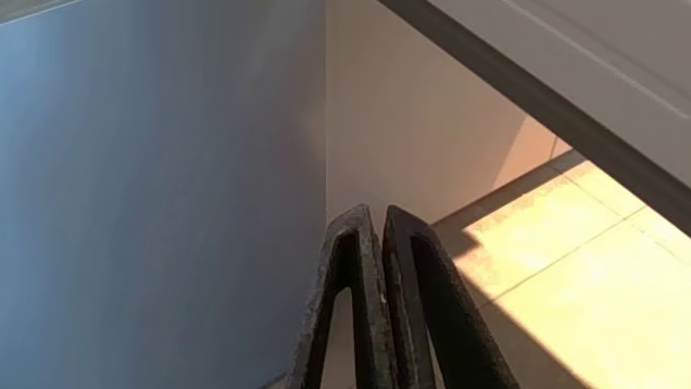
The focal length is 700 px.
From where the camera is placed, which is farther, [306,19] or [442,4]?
[306,19]

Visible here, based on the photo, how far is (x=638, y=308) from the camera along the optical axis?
4.424 feet

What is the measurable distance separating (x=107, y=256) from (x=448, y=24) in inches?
18.96

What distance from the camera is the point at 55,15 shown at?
620 mm

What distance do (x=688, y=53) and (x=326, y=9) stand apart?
1.605 feet

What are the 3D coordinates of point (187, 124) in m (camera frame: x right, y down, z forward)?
(-0.175, -0.076, 0.774)

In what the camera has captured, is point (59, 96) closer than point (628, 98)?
No

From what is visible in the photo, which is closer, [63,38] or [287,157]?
[63,38]

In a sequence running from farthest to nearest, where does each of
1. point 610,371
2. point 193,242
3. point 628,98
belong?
point 610,371, point 193,242, point 628,98

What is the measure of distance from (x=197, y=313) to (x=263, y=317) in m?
0.13

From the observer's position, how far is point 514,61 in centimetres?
50.1

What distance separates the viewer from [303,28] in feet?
2.64

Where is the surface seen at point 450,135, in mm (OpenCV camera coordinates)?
(172, -98, 1202)

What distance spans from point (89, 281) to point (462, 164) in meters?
0.72

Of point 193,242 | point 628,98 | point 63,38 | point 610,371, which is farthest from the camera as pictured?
point 610,371

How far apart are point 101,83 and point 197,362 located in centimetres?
49.8

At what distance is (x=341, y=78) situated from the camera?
2.975ft

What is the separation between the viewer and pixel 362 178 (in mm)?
1087

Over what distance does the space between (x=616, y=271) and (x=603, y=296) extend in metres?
0.07

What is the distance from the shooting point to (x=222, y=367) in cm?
107.3

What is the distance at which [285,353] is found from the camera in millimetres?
1137

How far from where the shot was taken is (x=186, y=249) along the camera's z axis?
0.88 meters

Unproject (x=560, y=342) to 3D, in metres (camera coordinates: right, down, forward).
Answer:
(0.390, 0.272, 1.289)
